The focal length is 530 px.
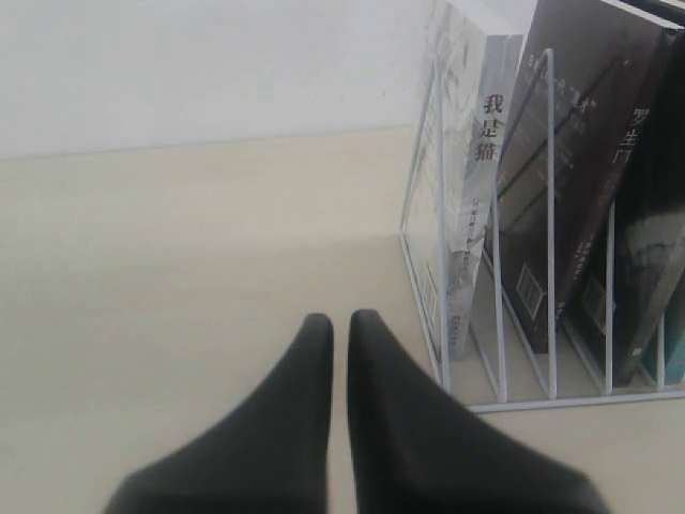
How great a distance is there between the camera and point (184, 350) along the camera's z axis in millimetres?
371

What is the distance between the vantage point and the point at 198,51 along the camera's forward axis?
23.98 inches

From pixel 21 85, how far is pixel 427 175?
0.500 metres

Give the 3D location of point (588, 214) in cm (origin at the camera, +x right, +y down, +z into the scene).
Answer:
(14.2, -1.0, 30.3)

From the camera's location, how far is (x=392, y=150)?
0.632m

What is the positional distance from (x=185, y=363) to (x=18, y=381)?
0.108m

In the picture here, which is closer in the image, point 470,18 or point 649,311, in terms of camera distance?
point 470,18

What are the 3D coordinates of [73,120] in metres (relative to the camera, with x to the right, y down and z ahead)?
(-0.317, -0.134, 0.632)

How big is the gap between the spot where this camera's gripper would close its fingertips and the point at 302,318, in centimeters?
27.8

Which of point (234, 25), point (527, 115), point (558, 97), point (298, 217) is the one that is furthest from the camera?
point (234, 25)

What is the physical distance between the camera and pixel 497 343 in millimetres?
370

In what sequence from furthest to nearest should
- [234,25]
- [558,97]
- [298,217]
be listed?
[234,25] > [298,217] > [558,97]

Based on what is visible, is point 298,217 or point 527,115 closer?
point 527,115

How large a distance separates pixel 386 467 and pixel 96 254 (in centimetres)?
46.7

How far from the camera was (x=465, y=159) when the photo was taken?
27.4 cm

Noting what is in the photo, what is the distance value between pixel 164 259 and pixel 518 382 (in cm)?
30.4

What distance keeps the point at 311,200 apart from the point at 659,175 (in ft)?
1.070

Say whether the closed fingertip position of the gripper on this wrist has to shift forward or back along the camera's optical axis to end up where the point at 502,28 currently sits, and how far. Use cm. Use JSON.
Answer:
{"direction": "forward", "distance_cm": 12.3}

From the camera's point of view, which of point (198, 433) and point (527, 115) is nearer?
point (198, 433)

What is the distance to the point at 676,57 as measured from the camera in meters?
0.255

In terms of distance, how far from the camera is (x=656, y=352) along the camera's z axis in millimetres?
328

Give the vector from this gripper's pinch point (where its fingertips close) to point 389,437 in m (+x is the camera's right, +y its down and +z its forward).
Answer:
(0.004, -0.006, -0.053)

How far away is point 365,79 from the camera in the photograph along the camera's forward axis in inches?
25.80

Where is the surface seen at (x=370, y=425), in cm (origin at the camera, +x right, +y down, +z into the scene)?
(0.5, 3.0, 8.1)

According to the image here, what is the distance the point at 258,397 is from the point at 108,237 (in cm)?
46.5

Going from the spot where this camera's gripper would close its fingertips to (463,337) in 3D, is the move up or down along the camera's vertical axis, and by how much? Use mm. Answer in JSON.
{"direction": "down", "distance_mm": 37}

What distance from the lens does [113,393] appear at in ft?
1.123
